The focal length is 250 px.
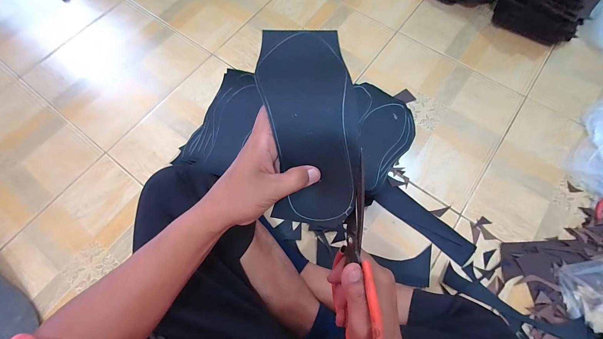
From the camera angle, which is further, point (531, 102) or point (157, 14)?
point (157, 14)

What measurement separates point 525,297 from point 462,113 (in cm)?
44.6

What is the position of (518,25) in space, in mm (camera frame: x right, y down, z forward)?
(654, -434, 763)

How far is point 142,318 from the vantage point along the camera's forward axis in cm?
25.7

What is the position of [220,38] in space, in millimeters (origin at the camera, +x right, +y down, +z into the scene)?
(-249, -405, 785)

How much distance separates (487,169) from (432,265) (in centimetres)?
28.3

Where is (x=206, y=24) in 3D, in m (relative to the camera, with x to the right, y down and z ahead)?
(-0.298, -0.455, 0.798)

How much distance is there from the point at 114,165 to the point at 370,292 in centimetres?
68.9

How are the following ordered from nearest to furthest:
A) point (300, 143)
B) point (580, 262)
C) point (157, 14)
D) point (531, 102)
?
point (300, 143)
point (580, 262)
point (531, 102)
point (157, 14)

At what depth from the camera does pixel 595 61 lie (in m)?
0.742

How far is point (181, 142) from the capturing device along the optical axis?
2.222 ft

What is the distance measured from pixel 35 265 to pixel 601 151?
1361 millimetres

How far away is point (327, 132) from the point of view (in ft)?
0.854

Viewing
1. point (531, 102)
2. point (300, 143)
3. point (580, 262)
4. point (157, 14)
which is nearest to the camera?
point (300, 143)

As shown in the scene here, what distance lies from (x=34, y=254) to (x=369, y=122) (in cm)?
84.9

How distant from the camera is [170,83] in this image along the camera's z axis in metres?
0.718

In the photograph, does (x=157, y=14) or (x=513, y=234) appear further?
(x=157, y=14)

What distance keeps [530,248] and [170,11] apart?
1.176m

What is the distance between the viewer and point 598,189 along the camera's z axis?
1.950 feet

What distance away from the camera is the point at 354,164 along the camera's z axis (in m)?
0.261

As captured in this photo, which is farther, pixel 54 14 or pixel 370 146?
pixel 54 14

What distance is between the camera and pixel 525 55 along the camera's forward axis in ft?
2.452

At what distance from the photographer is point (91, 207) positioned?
2.018 ft
